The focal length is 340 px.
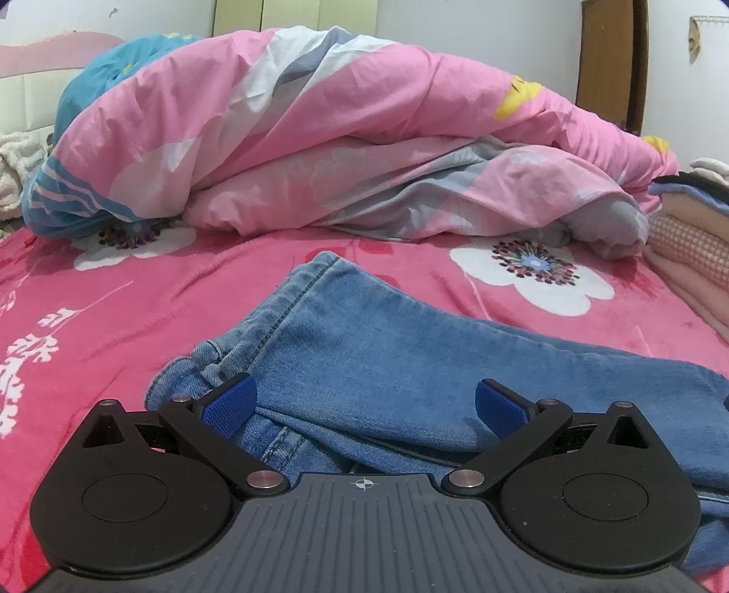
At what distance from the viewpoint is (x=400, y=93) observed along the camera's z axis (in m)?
0.360

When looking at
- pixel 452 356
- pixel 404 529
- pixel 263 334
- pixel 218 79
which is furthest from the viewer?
pixel 218 79

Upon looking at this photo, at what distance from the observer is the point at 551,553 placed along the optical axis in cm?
3.8

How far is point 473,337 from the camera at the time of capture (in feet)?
0.753

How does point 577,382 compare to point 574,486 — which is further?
point 577,382

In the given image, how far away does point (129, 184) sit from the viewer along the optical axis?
32.3 centimetres

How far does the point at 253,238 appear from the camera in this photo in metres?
0.414

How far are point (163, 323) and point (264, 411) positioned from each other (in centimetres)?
17.0

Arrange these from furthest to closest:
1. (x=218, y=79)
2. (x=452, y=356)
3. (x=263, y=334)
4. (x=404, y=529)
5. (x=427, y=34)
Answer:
(x=427, y=34), (x=218, y=79), (x=452, y=356), (x=263, y=334), (x=404, y=529)

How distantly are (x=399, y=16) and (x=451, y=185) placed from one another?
90.05 inches

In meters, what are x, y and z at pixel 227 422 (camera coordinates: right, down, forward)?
(-0.048, 0.042, 0.107)

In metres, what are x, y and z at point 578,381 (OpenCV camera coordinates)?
(0.144, 0.055, 0.196)

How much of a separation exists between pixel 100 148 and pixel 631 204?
716 millimetres

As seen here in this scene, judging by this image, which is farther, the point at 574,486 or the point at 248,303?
the point at 248,303

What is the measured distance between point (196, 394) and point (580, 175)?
20.39 inches

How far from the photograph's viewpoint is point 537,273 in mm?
410

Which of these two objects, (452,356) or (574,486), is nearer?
(574,486)

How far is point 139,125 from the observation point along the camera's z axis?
0.951 ft

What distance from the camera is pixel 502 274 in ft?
1.307

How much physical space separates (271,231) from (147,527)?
0.409m

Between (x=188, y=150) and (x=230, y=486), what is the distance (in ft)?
1.194

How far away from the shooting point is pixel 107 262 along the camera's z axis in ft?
1.136

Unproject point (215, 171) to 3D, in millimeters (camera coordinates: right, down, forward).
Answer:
(-178, -153, 357)
